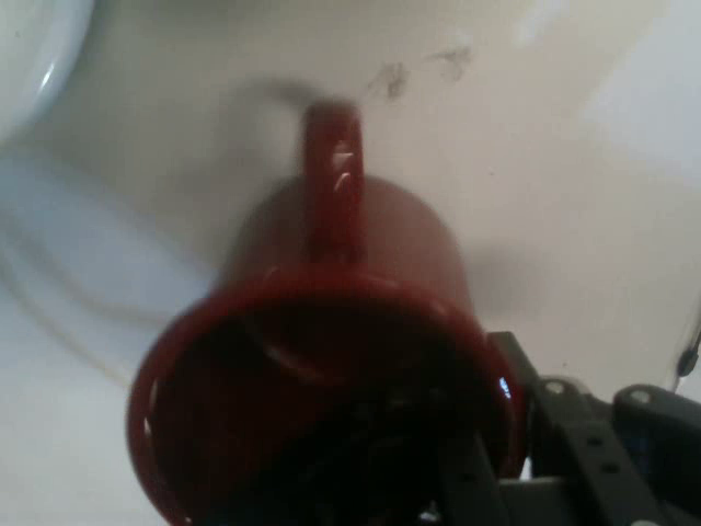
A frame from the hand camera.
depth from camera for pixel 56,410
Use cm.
28.2 centimetres

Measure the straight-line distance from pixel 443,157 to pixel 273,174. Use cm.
5.8 centimetres

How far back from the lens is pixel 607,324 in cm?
25.3 centimetres

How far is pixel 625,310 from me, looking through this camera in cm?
25.0 centimetres

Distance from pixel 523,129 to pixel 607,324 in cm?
8.6 centimetres

